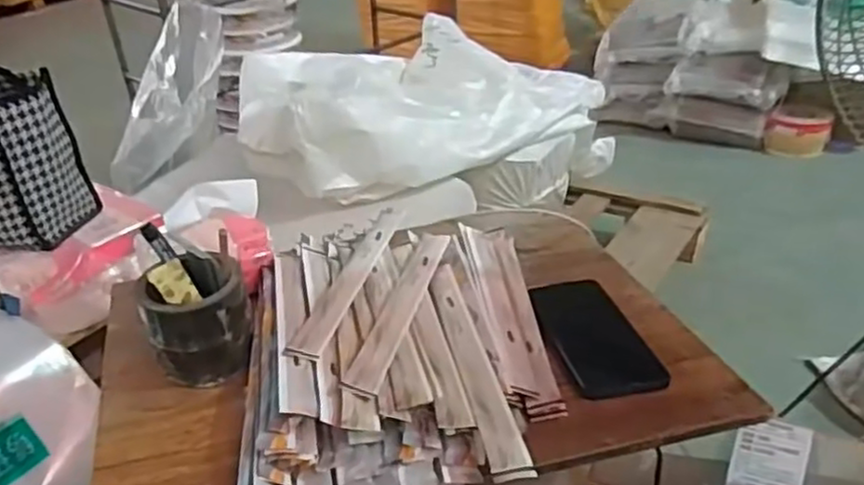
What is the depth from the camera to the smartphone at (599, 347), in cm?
65.3
